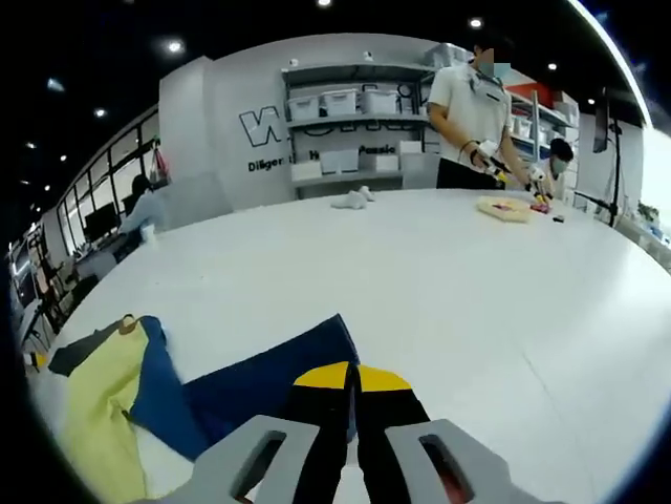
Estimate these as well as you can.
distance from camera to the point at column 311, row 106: 63 inches
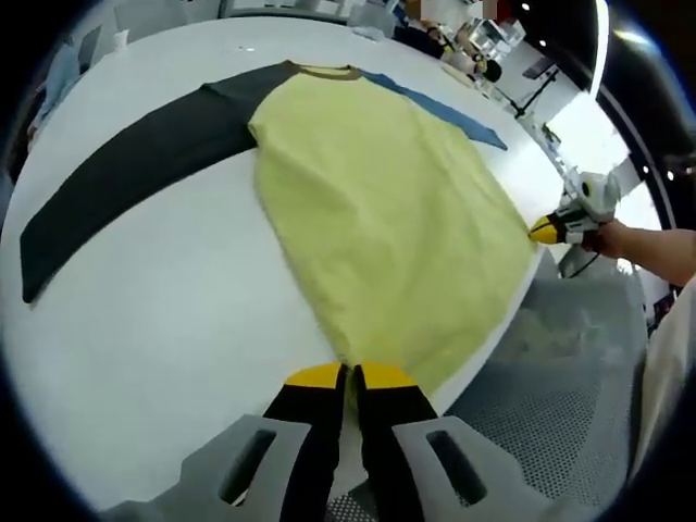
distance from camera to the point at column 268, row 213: 6 inches
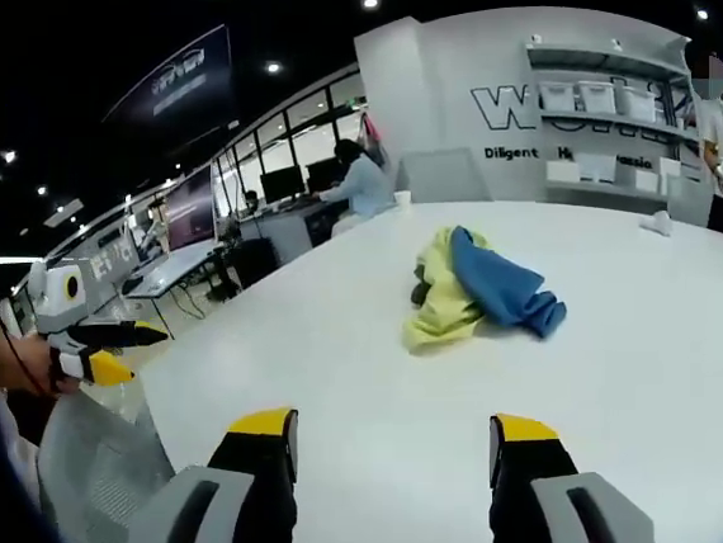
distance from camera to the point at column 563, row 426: 6 inches
